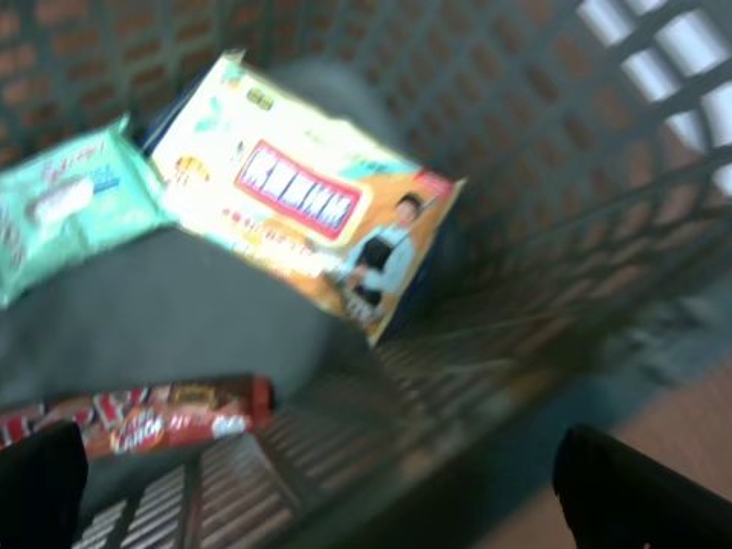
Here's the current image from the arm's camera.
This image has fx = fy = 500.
what depth is the basket at pixel x=607, y=107 at
Reply in plain English.
=> Somewhere near 25.7 centimetres.
Shift needed to aim at the basket at pixel x=607, y=107, excluding any forward motion? Reply in plain English.
=> It needs 15.2 centimetres to the right and 3.8 centimetres up.
How far ahead of the fingertips, in the direction they point, is the mint-green pack at pixel x=67, y=205? Reply in plain English.
=> Approx. 23.4 centimetres.
how far forward must the claw go to be level with the bag at pixel x=288, y=188
Reply in plain English.
=> Still 26.9 centimetres.
For alignment with the mint-green pack at pixel x=67, y=205, is a left correction of the hand required? (yes/no)
=> Yes.
